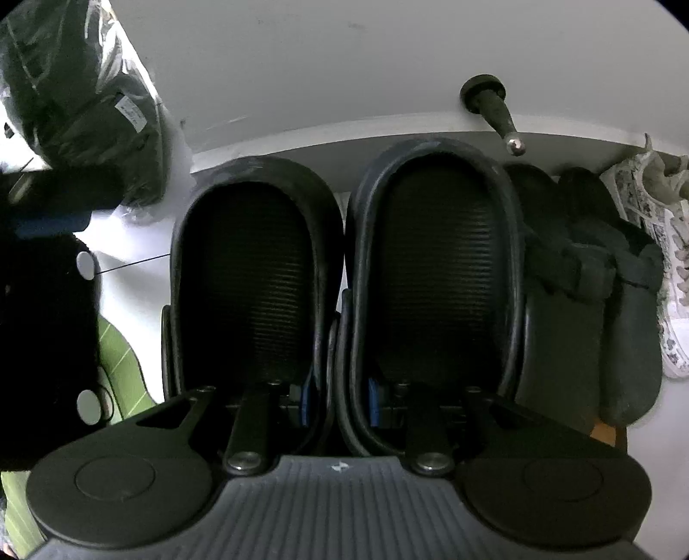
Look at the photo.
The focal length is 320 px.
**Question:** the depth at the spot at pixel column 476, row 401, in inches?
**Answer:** 3.4 in

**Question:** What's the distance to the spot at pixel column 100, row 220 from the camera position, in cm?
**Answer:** 35.1 cm

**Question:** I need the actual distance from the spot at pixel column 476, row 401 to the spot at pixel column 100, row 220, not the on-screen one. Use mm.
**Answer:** 482 mm

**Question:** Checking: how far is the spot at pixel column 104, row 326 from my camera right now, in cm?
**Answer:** 30.5 cm

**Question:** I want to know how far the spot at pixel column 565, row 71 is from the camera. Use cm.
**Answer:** 19.0 cm

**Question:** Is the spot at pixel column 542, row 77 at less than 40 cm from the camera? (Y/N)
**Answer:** Y

